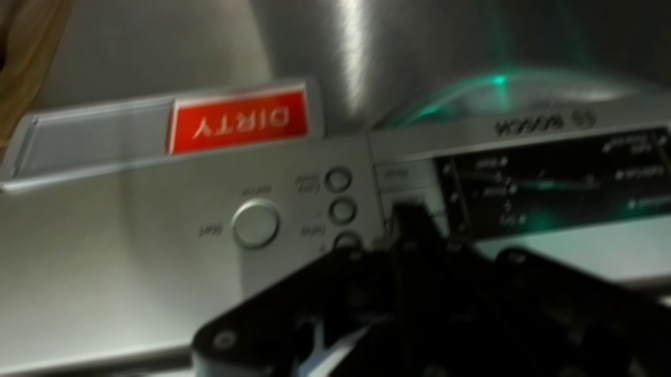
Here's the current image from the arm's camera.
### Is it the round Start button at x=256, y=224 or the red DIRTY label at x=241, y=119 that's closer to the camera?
round Start button

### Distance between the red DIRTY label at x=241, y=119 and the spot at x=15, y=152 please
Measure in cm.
12.2

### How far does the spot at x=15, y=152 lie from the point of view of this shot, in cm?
21.0

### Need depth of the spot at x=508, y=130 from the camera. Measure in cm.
19.5

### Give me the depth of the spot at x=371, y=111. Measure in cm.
22.8

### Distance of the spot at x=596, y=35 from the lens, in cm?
25.3

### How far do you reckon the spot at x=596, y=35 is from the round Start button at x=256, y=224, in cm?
24.9

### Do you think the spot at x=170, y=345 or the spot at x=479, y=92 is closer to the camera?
spot at x=170, y=345

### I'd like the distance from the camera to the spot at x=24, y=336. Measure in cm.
16.8

